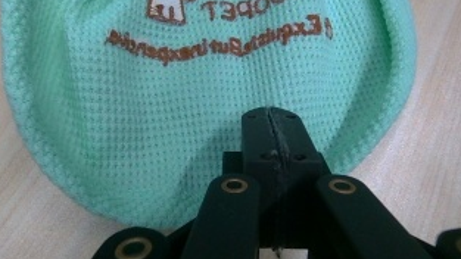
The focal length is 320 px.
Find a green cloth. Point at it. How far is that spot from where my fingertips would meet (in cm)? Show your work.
Where the fingertips would meet: at (267, 136), depth ≈ 11.4 cm
Green cloth: at (171, 33), depth ≈ 10.3 cm
Forward = object depth − fingertip depth = 10.3 − 11.4 = -1.1 cm
Right of the fingertips ≈ -3.2 cm
Down from the fingertips ≈ -3.4 cm
Straight-line distance = √(forward² + right² + down²) = √((-1.1)² + (-3.2)² + (-3.4)²) = 4.8 cm
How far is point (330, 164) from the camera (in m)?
0.10
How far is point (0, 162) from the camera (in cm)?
10.7
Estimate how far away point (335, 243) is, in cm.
6.0
